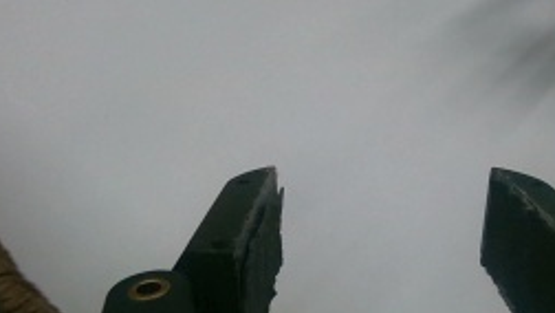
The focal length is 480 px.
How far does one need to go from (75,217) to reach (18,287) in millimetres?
163

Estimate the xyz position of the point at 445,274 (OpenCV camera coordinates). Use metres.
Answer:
(0.101, 0.071, 0.274)

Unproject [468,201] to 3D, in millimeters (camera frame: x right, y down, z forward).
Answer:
(129, 31, 310)

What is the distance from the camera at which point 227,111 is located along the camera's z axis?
13.66 inches

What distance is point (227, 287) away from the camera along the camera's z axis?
0.073 metres

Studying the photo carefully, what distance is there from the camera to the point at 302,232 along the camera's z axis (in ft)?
0.941

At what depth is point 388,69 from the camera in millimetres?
389

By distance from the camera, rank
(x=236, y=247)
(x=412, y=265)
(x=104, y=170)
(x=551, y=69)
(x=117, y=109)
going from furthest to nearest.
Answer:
1. (x=551, y=69)
2. (x=117, y=109)
3. (x=104, y=170)
4. (x=412, y=265)
5. (x=236, y=247)

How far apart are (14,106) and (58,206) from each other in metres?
0.087

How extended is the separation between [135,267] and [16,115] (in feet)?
0.455

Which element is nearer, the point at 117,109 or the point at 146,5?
the point at 117,109

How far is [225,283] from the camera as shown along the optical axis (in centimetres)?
7.3

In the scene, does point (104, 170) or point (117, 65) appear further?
point (117, 65)

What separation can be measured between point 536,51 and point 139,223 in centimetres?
37.4

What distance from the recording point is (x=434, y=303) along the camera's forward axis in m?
0.261

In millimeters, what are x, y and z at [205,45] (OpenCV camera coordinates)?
(-54, -87, 390)

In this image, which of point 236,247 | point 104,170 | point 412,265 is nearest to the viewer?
point 236,247

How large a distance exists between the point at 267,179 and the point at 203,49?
0.999ft

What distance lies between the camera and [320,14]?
0.429 metres

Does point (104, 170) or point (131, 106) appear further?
point (131, 106)

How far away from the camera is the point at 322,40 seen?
406 millimetres

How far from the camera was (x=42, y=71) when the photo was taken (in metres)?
0.358

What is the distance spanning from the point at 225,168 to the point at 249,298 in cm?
23.9
